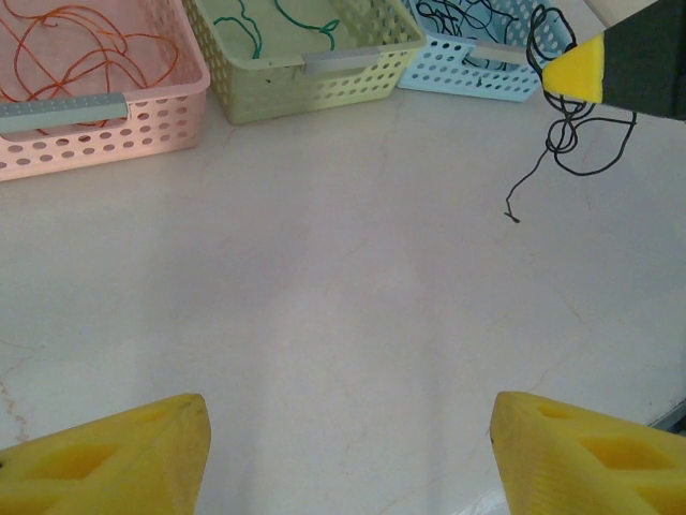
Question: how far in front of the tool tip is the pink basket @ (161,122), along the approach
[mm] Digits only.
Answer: 276

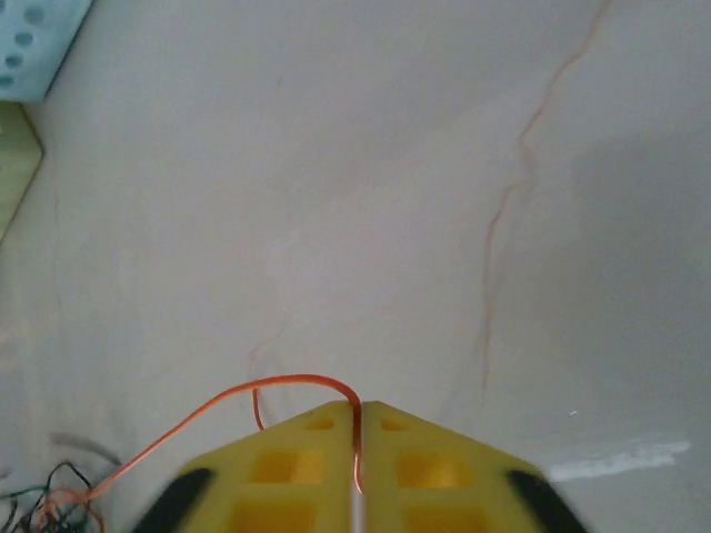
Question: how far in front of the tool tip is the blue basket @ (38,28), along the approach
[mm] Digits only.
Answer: 157

